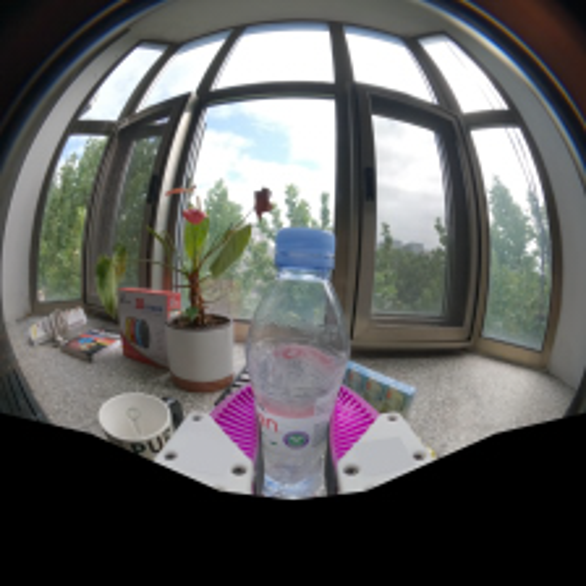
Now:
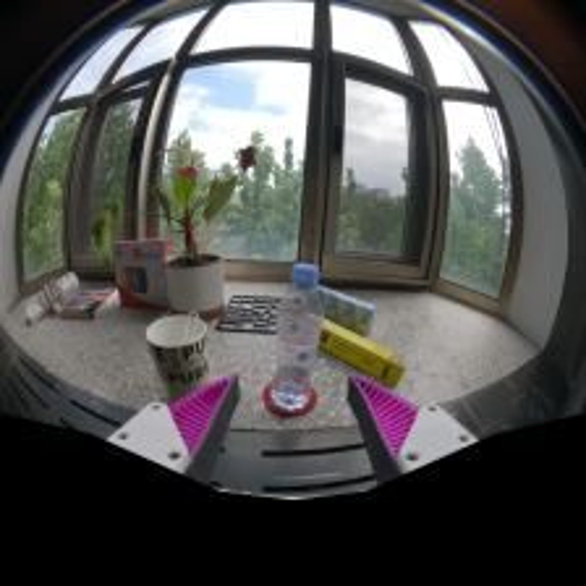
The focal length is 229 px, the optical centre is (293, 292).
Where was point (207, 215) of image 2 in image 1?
[215, 270]
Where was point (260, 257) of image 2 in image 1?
[284, 320]
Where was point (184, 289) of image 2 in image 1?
[182, 353]
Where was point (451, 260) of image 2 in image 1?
[491, 313]
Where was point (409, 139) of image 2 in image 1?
[444, 181]
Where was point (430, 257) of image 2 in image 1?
[473, 315]
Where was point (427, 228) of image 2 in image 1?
[470, 282]
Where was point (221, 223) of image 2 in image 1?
[242, 280]
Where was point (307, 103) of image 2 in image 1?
[334, 144]
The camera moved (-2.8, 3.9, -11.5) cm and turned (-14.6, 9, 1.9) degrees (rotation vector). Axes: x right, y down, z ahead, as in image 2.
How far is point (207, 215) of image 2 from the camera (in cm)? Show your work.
In image 1: (215, 270)
Lens distortion: too large to triangulate
Depth ≈ 56.1 cm
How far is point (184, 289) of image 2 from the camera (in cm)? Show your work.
In image 1: (182, 353)
Lens distortion: too large to triangulate
Depth ≈ 52.9 cm
